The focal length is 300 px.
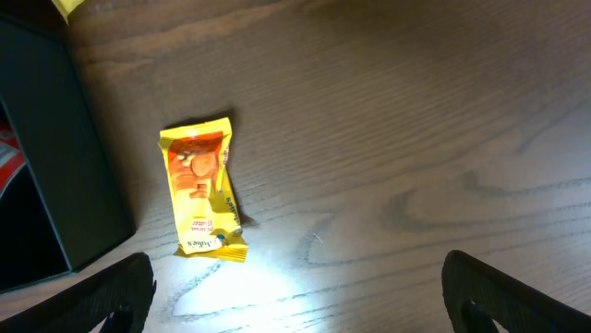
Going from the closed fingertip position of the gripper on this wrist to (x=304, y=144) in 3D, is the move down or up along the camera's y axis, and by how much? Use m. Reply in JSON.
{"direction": "up", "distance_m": 0.053}

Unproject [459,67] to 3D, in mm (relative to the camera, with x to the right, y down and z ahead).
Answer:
(148, -87, 264)

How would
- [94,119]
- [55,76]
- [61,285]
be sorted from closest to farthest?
1. [55,76]
2. [94,119]
3. [61,285]

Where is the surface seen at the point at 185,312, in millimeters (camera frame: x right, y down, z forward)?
(-103, 141, 285)

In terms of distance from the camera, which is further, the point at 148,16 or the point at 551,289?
the point at 551,289

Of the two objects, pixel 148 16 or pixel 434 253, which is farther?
pixel 434 253

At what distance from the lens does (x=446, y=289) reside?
0.094m

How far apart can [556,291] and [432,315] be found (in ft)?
0.399

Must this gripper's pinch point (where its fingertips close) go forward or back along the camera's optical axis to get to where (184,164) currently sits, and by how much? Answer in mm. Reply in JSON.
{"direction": "forward", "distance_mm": 147}

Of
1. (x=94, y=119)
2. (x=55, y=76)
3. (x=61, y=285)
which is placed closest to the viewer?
(x=55, y=76)

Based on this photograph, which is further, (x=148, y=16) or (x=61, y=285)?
(x=61, y=285)

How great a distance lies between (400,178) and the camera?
27.4 cm

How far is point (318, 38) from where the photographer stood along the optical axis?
259 millimetres

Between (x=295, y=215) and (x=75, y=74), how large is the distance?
0.221 metres

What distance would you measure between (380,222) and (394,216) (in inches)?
0.54

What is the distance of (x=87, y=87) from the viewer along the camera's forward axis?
0.260 meters

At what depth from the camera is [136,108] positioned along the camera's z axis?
264 mm

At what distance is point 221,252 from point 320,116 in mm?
145

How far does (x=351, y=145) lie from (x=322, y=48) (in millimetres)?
88

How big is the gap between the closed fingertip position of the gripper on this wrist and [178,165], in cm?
17.7

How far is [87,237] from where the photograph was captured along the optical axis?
21.7 cm

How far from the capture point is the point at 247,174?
0.890 ft

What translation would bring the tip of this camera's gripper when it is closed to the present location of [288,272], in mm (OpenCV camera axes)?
(-4, 66, 187)

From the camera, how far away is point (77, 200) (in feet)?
0.702

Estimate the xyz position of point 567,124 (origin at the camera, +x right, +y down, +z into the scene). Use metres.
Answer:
(0.250, -0.037, 0.270)

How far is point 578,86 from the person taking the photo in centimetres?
26.7

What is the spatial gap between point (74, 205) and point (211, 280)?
0.133 meters
